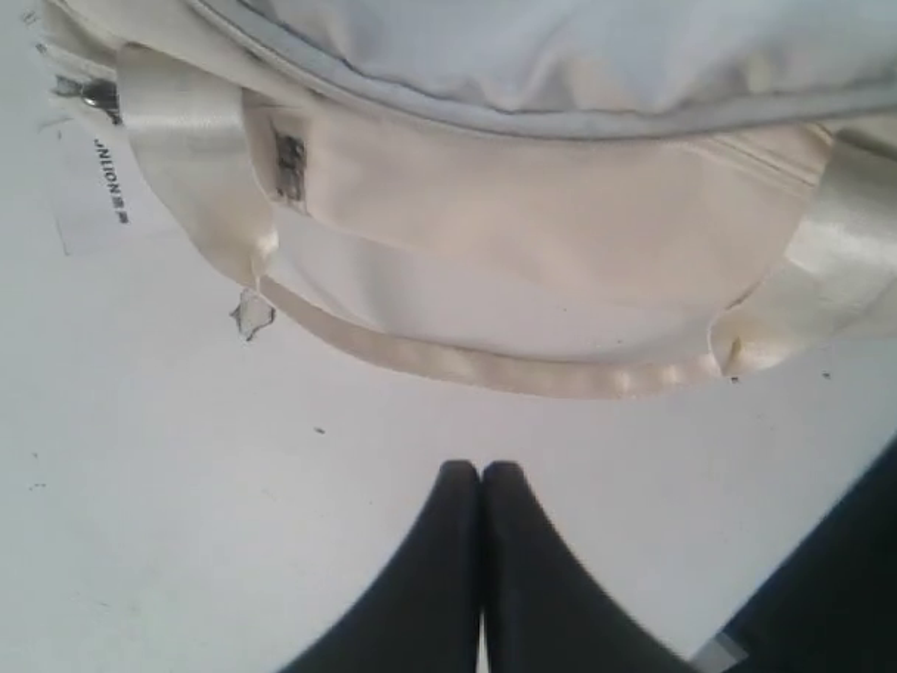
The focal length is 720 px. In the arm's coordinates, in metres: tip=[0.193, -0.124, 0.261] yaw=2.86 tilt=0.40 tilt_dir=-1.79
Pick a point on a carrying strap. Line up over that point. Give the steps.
Carrying strap: pixel (487, 368)
Going straight down, the gripper lands at: (485, 404)
Error right in the picture ≈ 0.001 m
Error up in the picture ≈ 0.019 m
Picture right, in the arm's axes = (cos(yaw), sin(yaw)) = (cos(2.86), sin(2.86)) = (-0.961, 0.278)
Picture up, in the arm's axes = (-sin(yaw), cos(yaw)) = (-0.278, -0.961)
Move = error right · picture right + error up · picture up = 0.001 · (-0.961, 0.278) + 0.019 · (-0.278, -0.961) = (-0.006, -0.018) m
Goal = tip + move = (0.193, -0.124) + (-0.006, -0.018) = (0.187, -0.142) m
Distance to move = √((-0.006)² + (-0.018)²) = 0.019 m
Lined up already (within 0.02 m)? 0.019 < 0.02, so yes
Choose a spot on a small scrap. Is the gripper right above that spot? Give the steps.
Small scrap: pixel (253, 315)
Going straight down, the gripper lands at: (485, 404)
Error right in the picture ≈ -0.119 m
Error up in the picture ≈ 0.046 m
Picture right, in the arm's axes = (cos(yaw), sin(yaw)) = (cos(2.86), sin(2.86)) = (-0.961, 0.278)
Picture up, in the arm's axes = (-sin(yaw), cos(yaw)) = (-0.278, -0.961)
Move = error right · picture right + error up · picture up = -0.119 · (-0.961, 0.278) + 0.046 · (-0.278, -0.961) = (0.102, -0.077) m
Goal = tip + move = (0.193, -0.124) + (0.102, -0.077) = (0.295, -0.201) m
Distance to move = √(0.102² + (-0.077)²) = 0.128 m
Lined up (within 0.02 m)? 0.128 ≥ 0.02, so no
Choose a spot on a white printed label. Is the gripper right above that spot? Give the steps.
White printed label: pixel (102, 186)
Going straight down, the gripper lands at: (485, 404)
Error right in the picture ≈ -0.199 m
Error up in the picture ≈ 0.112 m
Picture right, in the arm's axes = (cos(yaw), sin(yaw)) = (cos(2.86), sin(2.86)) = (-0.961, 0.278)
Picture up, in the arm's axes = (-sin(yaw), cos(yaw)) = (-0.278, -0.961)
Move = error right · picture right + error up · picture up = -0.199 · (-0.961, 0.278) + 0.112 · (-0.278, -0.961) = (0.160, -0.163) m
Goal = tip + move = (0.193, -0.124) + (0.160, -0.163) = (0.353, -0.287) m
Distance to move = √(0.160² + (-0.163)²) = 0.228 m
Lined up (within 0.02 m)? 0.228 ≥ 0.02, so no
